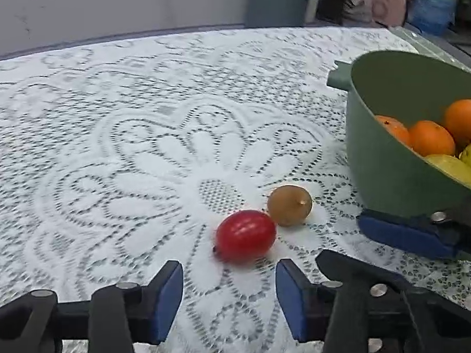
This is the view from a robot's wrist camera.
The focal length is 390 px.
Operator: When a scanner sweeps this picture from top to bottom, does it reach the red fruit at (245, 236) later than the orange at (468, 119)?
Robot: Yes
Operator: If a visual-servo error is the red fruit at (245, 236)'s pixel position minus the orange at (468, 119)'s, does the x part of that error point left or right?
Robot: Left
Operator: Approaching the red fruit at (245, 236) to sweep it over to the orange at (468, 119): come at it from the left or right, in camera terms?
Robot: Left
